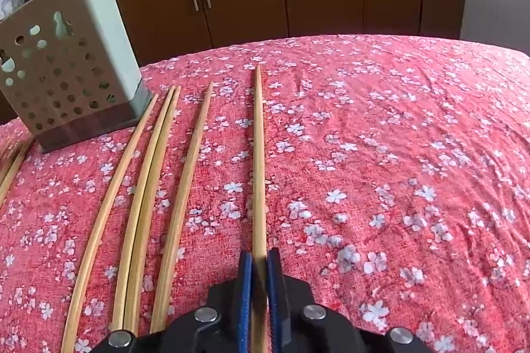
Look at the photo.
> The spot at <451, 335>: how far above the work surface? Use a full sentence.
Measured up from the work surface, the spot at <451, 335> is at 0.0 cm.
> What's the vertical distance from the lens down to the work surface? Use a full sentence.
The camera is 12.4 cm above the work surface.
